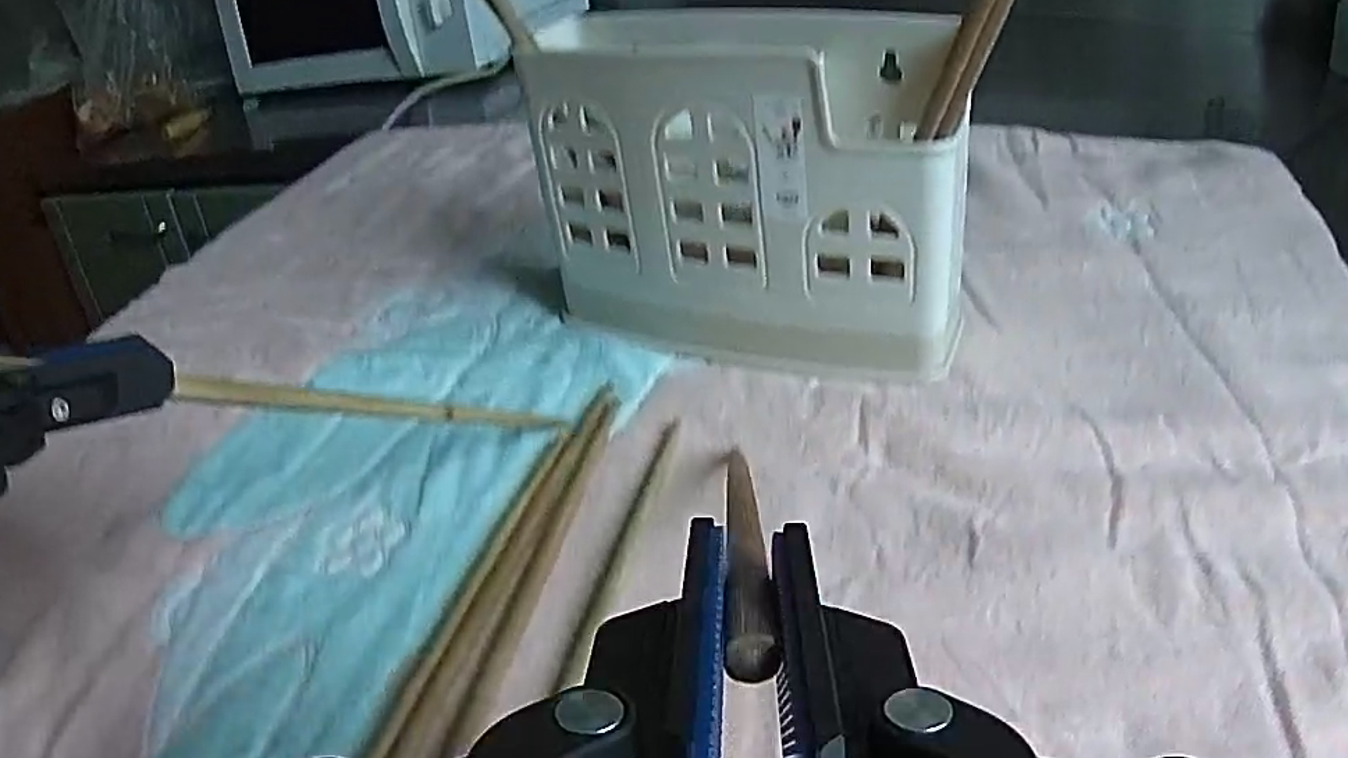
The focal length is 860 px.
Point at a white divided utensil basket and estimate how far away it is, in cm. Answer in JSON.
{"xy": [742, 199], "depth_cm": 34.4}
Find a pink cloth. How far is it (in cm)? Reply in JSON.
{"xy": [1174, 513], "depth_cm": 27.9}
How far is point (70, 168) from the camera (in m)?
0.980
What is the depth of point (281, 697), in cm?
24.6
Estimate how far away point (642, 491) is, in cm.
32.2
